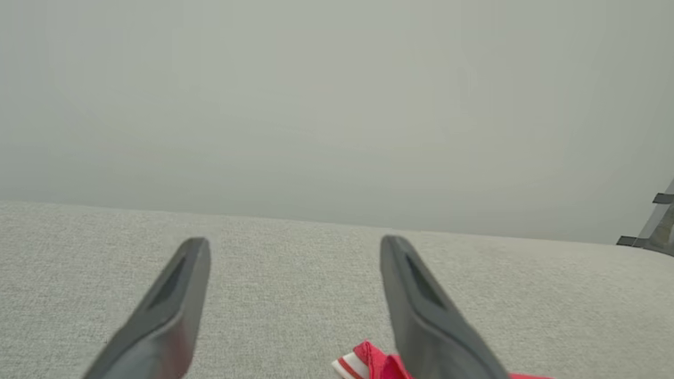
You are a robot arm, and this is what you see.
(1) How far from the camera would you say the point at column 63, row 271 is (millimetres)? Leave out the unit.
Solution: 309
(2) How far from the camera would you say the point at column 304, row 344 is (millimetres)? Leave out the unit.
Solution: 295
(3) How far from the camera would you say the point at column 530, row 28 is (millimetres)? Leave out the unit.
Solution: 672
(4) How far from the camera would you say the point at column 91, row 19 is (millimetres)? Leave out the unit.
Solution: 557
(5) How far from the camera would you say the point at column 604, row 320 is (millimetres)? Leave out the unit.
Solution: 422
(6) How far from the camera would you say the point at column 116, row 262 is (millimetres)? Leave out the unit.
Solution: 333
